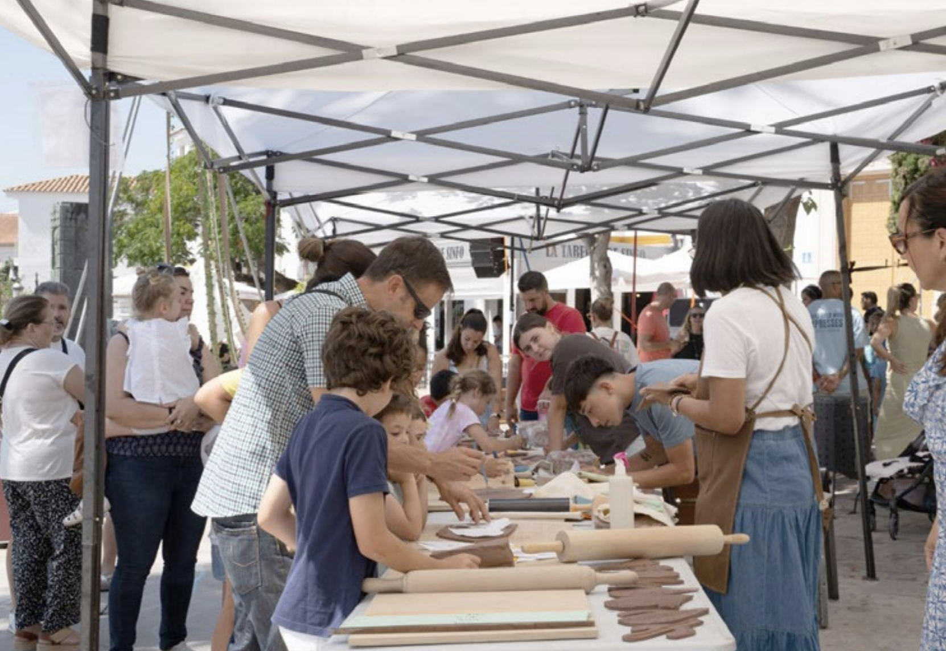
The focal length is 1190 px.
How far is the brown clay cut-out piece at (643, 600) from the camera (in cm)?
254.5
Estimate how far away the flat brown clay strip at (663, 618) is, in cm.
242.8
